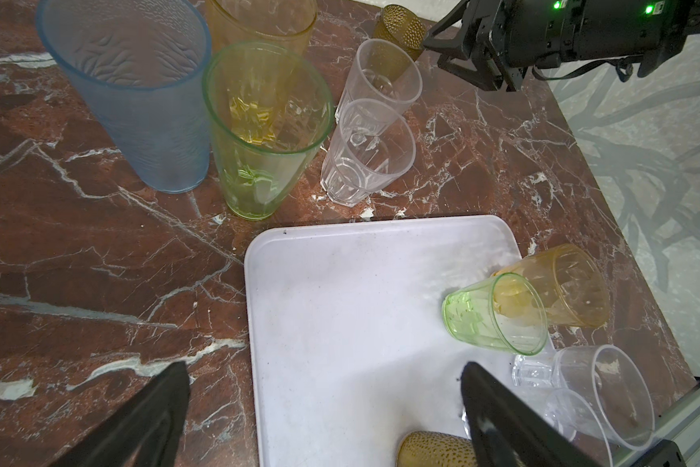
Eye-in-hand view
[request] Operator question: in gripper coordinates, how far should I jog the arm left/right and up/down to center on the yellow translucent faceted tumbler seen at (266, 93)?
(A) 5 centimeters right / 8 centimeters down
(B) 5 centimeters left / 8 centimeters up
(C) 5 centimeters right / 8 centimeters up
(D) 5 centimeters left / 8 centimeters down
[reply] B
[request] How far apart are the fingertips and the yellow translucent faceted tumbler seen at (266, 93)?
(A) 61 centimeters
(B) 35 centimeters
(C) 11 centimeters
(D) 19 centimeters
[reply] D
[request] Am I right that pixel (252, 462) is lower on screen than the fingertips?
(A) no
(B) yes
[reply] B
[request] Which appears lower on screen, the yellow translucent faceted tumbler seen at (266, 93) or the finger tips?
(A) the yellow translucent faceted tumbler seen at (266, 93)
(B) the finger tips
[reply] B
